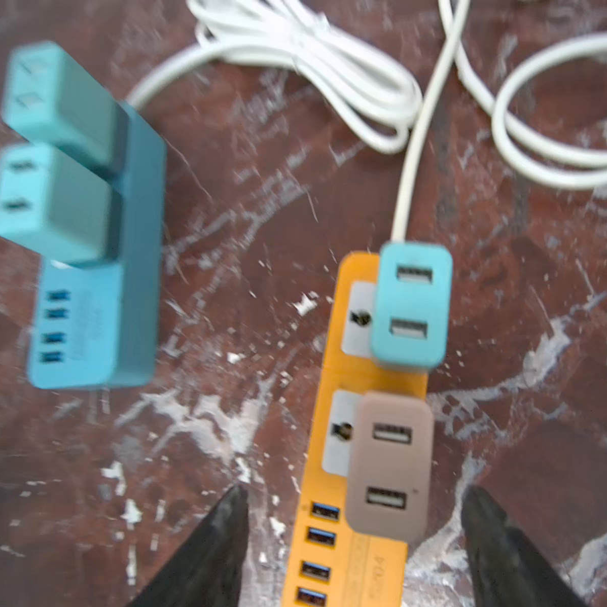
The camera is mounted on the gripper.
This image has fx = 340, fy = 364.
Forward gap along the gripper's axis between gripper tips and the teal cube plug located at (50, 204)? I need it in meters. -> 0.088m
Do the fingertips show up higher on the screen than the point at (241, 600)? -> yes
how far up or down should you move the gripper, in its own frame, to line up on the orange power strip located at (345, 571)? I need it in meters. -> down: 0.070m
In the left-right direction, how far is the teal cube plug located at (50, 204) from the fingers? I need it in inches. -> left: 5.2in
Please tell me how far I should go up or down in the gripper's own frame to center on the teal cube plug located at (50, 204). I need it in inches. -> up: 2.3in
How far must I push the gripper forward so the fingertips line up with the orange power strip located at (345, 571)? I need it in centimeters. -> 2.0cm
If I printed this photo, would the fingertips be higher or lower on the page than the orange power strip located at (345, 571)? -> higher
